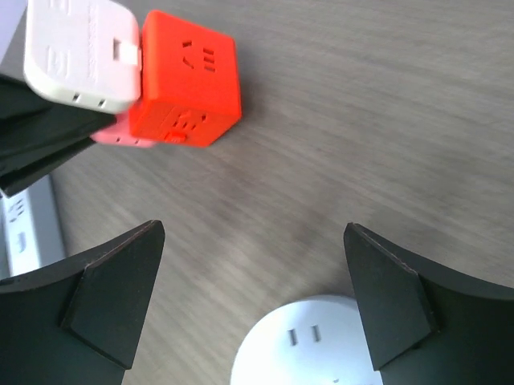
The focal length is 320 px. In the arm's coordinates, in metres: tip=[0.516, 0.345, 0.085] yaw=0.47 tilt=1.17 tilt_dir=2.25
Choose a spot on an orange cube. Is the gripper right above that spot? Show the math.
Orange cube: pixel (186, 80)
Going straight down, the gripper lands at: (296, 241)
Gap right in the image ≈ -0.043 m
Gap up in the image ≈ 0.092 m
Image right, in the arm's axes = (cos(yaw), sin(yaw)) = (cos(0.47), sin(0.47)) = (0.892, 0.453)
Image up, in the arm's axes = (-sin(yaw), cos(yaw)) = (-0.453, 0.892)
Move = gap right × image right + gap up × image up = -0.043 × (0.892, 0.453) + 0.092 × (-0.453, 0.892) = (-0.080, 0.063) m
Target = tip + move = (0.516, 0.345) + (-0.080, 0.063) = (0.436, 0.408) m
Distance to move = √((-0.080)² + 0.063²) = 0.102 m
Lined up (within 0.02 m)? 0.102 ≥ 0.02, so no
